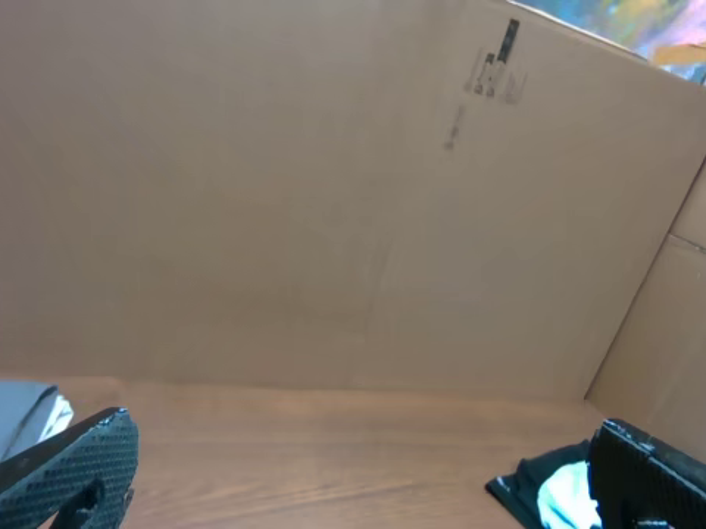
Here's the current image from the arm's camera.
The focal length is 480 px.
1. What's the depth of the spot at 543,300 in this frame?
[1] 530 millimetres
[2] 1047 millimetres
[2] 1047 millimetres
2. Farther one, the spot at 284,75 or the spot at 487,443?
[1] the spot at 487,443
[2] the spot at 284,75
[1] the spot at 487,443
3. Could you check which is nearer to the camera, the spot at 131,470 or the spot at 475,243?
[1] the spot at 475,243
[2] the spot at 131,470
[2] the spot at 131,470
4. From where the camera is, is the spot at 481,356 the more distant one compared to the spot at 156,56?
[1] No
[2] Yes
[2] Yes
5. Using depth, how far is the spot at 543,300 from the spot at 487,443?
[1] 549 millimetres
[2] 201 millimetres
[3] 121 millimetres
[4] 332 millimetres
[4] 332 millimetres
